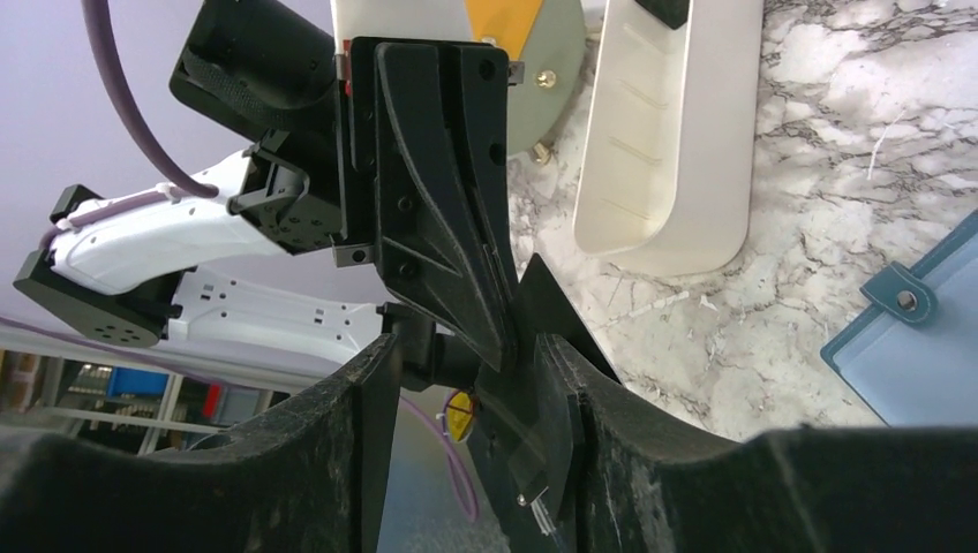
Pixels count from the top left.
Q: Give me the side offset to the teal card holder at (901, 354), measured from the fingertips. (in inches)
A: 8.1 in to the right to line up with the teal card holder at (901, 354).
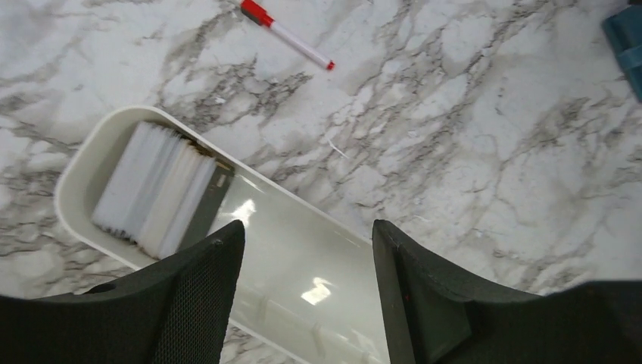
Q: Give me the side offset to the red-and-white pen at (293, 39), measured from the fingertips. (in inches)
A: 0.8 in to the left to line up with the red-and-white pen at (293, 39).
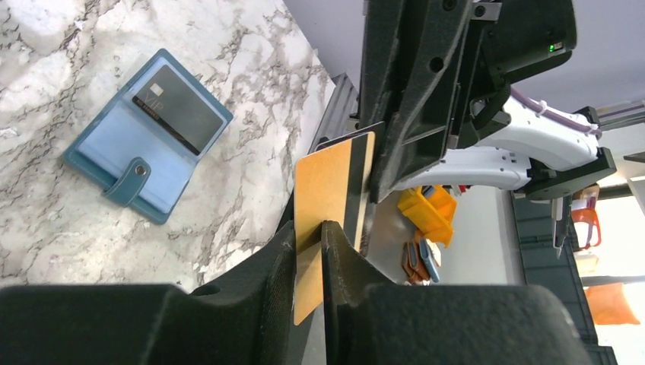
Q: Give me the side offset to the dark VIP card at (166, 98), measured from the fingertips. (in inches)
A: 6.1 in to the left to line up with the dark VIP card at (166, 98).
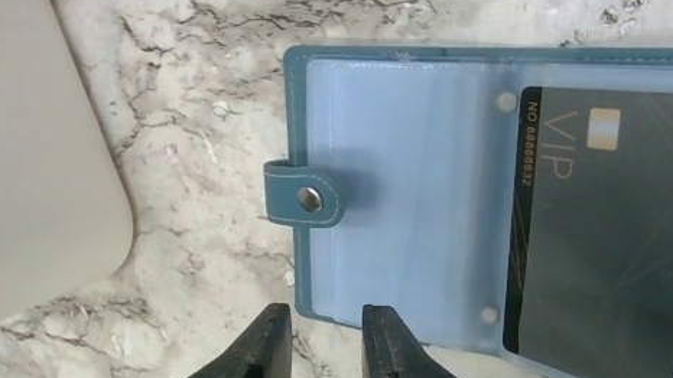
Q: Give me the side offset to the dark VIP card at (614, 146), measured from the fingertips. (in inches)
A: 3.0 in to the right to line up with the dark VIP card at (614, 146).
